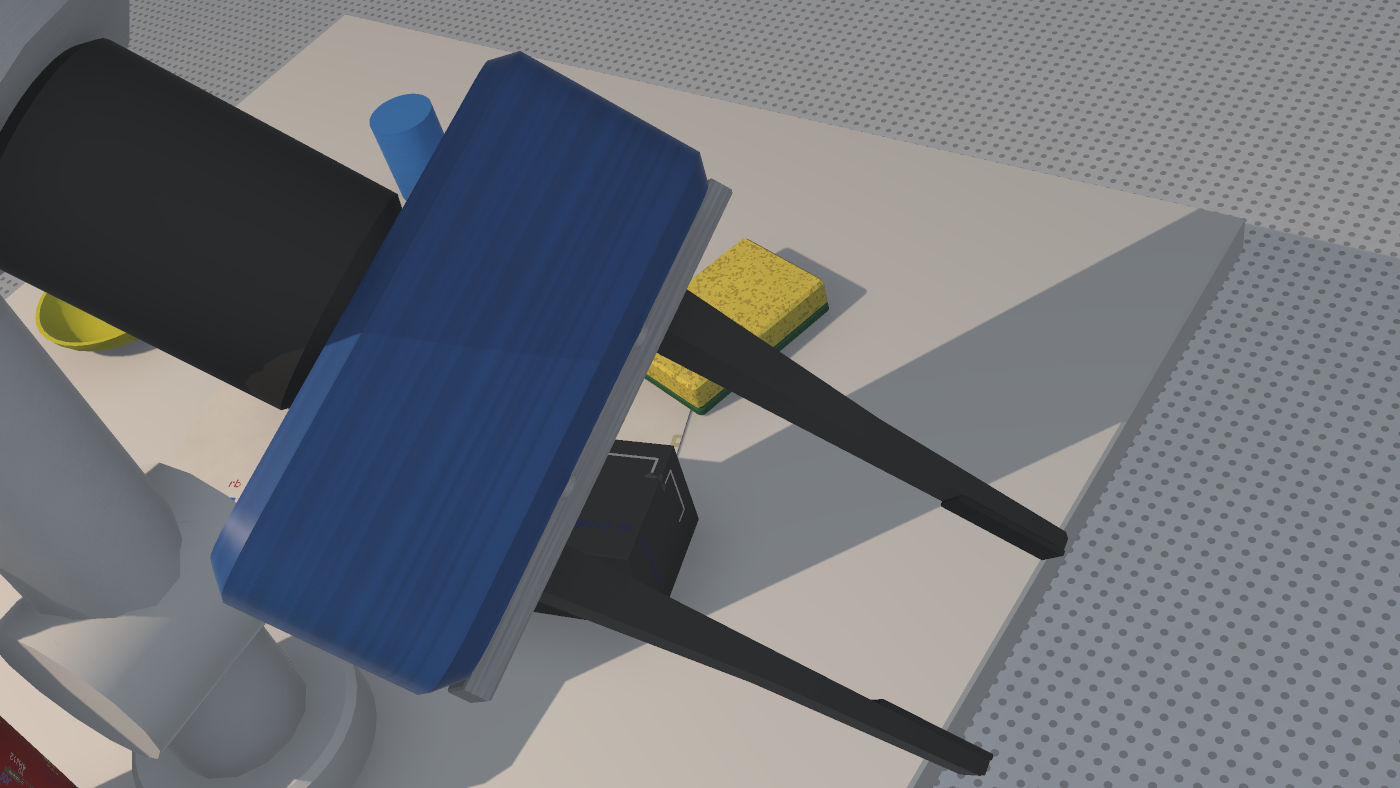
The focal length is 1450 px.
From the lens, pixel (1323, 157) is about 201.3 cm away.
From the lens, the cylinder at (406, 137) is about 101.0 cm away.
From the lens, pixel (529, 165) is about 28.3 cm away.
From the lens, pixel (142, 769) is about 72.1 cm away.
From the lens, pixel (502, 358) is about 27.3 cm away.
